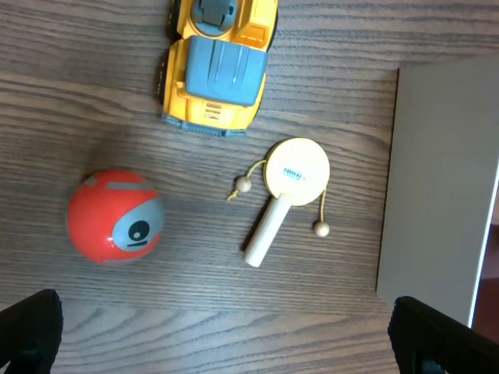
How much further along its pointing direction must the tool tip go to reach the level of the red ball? 3.5 inches
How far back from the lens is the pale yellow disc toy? 9.7 inches
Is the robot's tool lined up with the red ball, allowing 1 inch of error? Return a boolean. False
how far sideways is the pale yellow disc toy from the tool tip 2.0 inches right
